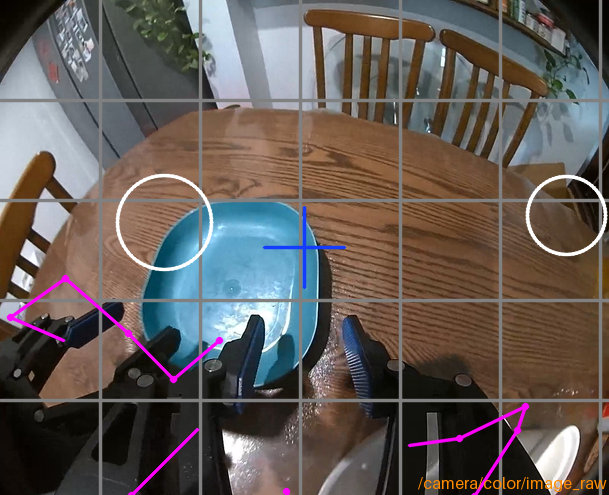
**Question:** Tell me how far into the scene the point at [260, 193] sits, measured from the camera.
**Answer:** 20.9 cm

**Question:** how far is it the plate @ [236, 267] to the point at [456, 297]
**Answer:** 17.0 cm

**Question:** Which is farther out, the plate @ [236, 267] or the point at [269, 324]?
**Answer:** The plate @ [236, 267]

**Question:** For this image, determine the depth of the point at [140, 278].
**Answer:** 18.2 cm

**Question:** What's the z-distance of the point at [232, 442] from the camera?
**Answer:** 11.8 cm

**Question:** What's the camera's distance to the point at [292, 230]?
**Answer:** 16.2 cm

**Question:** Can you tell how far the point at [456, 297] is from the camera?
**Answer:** 14.9 cm

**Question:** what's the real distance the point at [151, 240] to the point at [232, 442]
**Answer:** 19.4 cm

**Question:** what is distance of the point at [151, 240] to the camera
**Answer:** 20.0 cm

